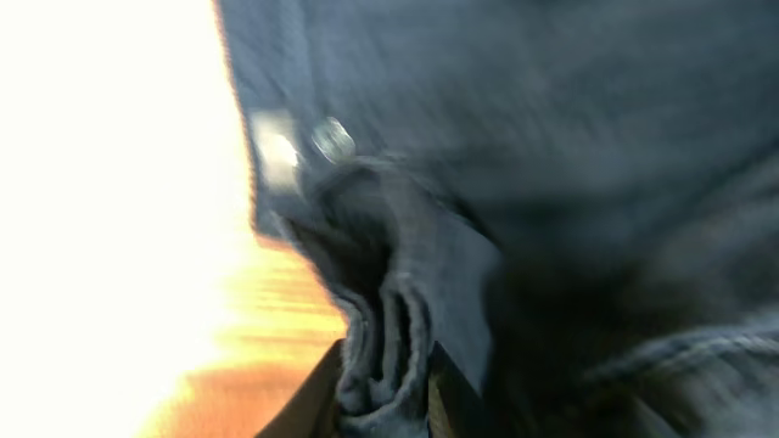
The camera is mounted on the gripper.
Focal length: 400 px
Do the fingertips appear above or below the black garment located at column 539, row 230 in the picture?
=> Below.
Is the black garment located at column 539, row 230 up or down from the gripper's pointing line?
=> Down.
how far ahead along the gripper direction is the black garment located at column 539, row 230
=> 150 millimeters.
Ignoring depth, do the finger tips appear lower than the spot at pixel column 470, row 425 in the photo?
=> No.
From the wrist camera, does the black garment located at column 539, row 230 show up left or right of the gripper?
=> Right.
